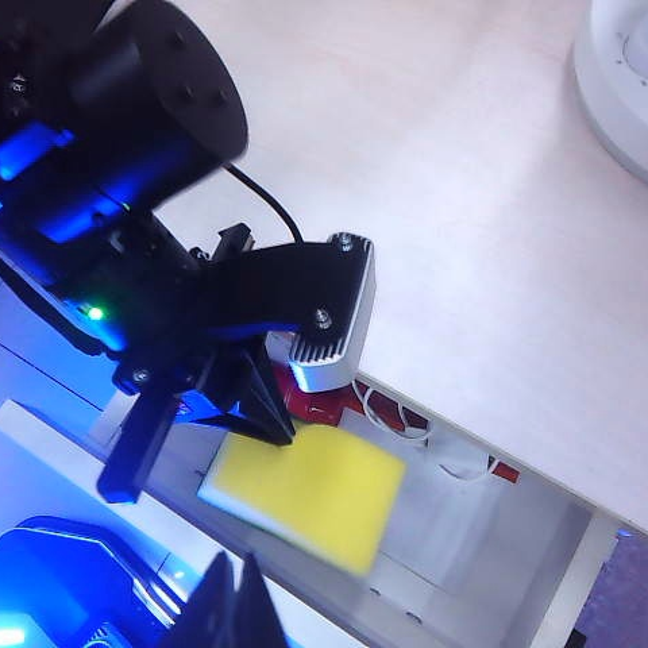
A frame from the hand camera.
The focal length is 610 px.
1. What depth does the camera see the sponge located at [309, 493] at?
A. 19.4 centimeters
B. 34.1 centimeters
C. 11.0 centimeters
B.
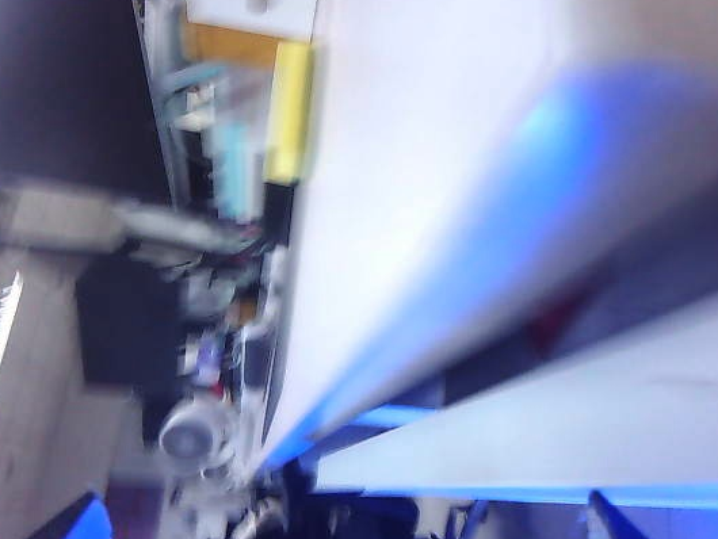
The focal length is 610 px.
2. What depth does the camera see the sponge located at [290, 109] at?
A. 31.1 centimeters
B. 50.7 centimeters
B.
